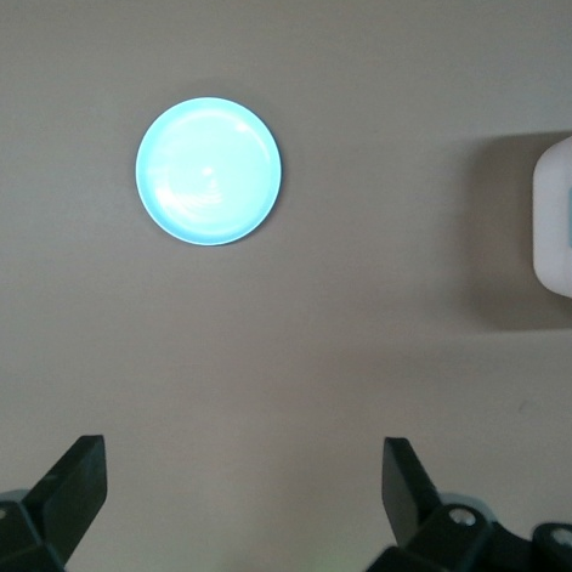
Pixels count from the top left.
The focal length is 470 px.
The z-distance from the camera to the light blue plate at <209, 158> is 24 inches.
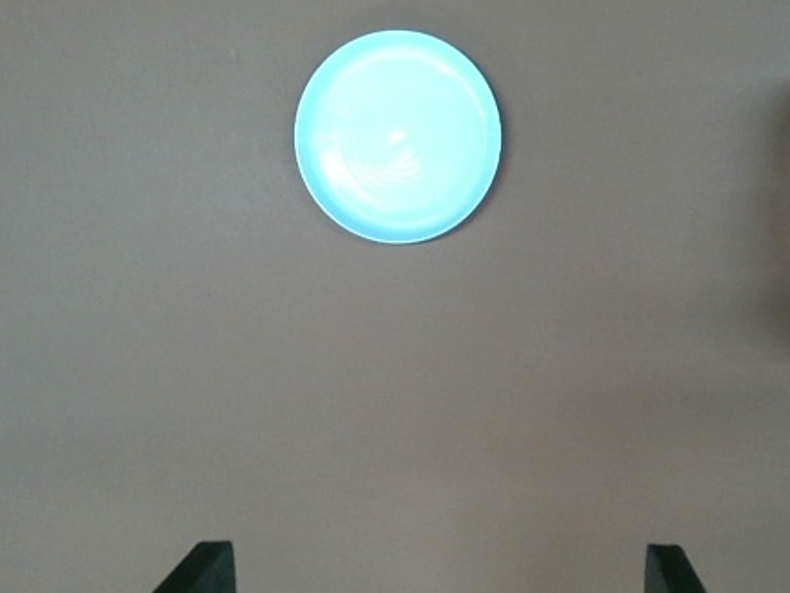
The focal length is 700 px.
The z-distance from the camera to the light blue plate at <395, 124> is 25 inches.
